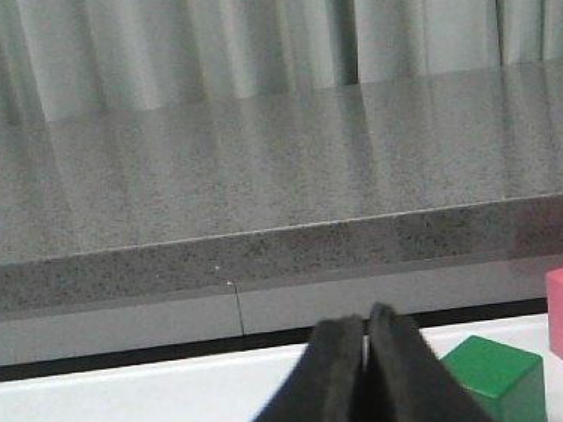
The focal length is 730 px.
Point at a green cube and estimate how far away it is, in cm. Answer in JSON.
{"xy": [503, 377], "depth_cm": 40.6}
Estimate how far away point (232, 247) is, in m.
0.54
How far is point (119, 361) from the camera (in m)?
0.58
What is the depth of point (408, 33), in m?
1.16
